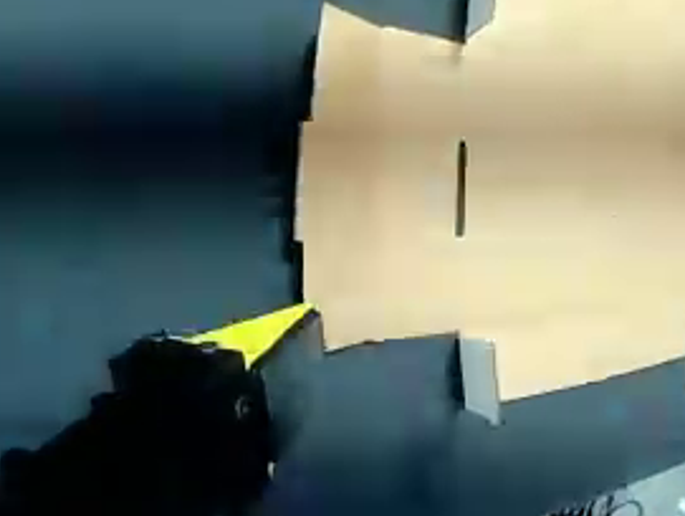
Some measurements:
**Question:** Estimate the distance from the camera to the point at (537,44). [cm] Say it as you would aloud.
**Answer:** twenty-four centimetres

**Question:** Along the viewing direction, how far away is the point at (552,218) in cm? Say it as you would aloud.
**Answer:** twenty-six centimetres

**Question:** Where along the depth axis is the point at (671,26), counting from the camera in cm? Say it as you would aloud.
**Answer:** twenty-six centimetres

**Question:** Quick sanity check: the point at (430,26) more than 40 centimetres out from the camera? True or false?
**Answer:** false

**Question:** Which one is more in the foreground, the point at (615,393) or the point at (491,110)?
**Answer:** the point at (491,110)

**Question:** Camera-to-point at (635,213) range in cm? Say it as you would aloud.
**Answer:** twenty-seven centimetres

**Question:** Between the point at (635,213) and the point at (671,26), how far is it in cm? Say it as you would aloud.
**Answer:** twelve centimetres

